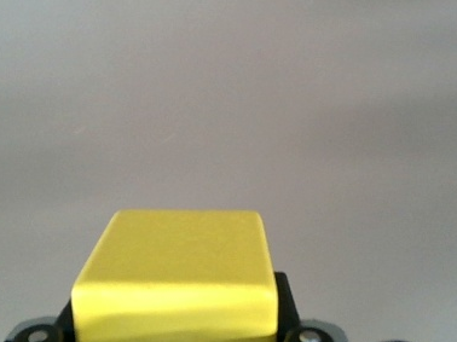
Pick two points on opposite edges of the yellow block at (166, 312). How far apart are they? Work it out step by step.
Actual size ≈ 5.1 cm
Edge pixels: (73, 312), (276, 312)
Size in the image = 276 - 73 = 203 px
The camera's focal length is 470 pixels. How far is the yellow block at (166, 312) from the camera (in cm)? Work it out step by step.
Depth = focal length · actual size / size in the image = 470 · 5.1 / 203 = 11.8 cm
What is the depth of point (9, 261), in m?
0.57
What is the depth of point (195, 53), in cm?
47.9
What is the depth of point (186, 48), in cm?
47.8
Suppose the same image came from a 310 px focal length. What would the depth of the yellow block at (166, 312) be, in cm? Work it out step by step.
Depth = focal length · actual size / size in the image = 310 · 5.1 / 203 = 7.8 cm
